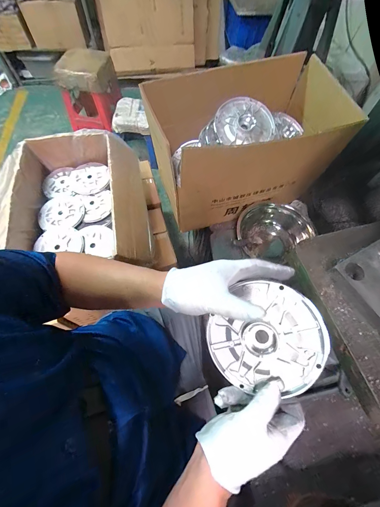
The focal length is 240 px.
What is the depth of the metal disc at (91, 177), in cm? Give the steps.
Opposite edges: (69, 178), (109, 178)
True span ~ 13.8 cm
Apparent span = 109 - 69 = 40 px
Depth = focal length * true span / apparent span = 240 * 13.8 / 40 = 82.8 cm
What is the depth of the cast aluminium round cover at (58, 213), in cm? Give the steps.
Opposite edges: (39, 213), (85, 212)
True span ~ 14.5 cm
Apparent span = sqrt((85 - 39)**2 + (213 - 212)**2) = 46 px
Depth = focal length * true span / apparent span = 240 * 14.5 / 46 = 75.7 cm
